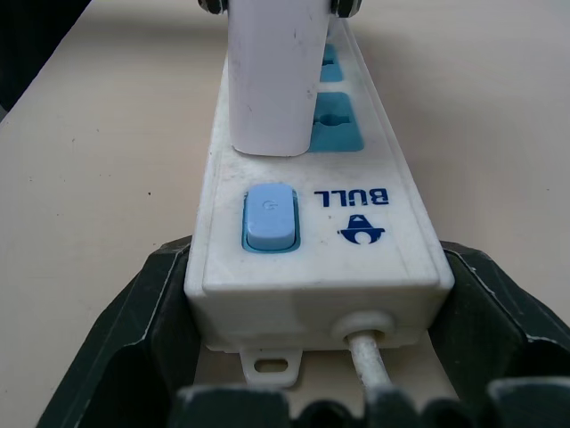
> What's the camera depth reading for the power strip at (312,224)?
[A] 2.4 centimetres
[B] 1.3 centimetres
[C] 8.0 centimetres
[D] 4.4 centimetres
C
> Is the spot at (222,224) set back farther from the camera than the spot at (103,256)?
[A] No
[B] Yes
A
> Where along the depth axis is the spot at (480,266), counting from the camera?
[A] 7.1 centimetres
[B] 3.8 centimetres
A
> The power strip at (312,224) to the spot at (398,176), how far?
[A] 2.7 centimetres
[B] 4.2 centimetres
A
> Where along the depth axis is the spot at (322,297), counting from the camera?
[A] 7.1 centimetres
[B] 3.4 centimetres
A
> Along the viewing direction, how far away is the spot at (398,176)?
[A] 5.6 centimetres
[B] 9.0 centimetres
B
